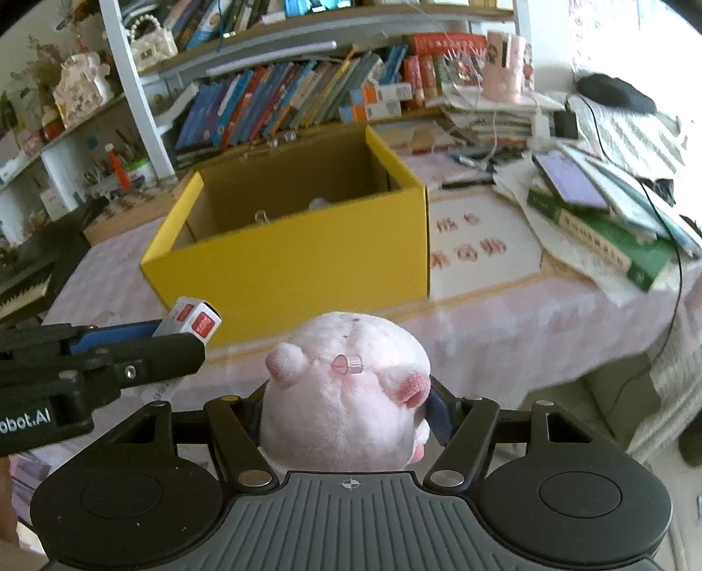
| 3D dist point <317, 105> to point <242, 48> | 27.7 cm |
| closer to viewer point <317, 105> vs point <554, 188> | point <554, 188> |
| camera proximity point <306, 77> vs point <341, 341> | point <341, 341> |
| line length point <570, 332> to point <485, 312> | 12.0 cm |
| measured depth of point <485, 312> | 28.9 cm |
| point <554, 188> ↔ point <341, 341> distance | 39.0 cm |
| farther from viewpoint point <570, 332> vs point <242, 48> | point <242, 48> |
